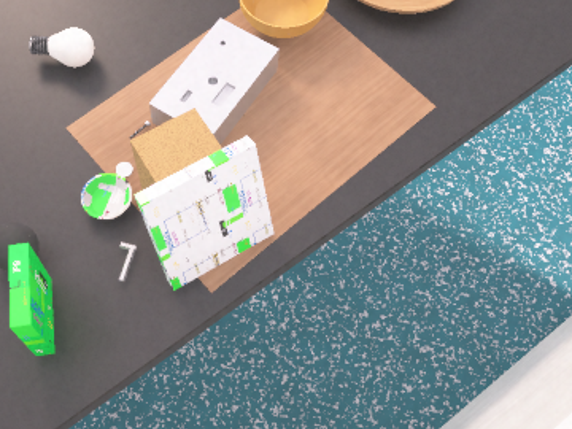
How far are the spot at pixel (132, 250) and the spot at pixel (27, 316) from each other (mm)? 179
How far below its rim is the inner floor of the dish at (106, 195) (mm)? 12
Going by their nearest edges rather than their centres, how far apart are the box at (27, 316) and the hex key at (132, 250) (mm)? 78
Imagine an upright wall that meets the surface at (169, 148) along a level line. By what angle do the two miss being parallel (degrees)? 90
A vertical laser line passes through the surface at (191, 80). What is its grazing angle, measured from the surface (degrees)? 90
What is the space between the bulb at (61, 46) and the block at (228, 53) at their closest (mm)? 119
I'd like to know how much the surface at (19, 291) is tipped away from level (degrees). 0
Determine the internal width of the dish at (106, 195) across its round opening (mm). 56
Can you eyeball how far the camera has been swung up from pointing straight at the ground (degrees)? 24
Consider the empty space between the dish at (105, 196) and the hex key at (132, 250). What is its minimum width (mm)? 30
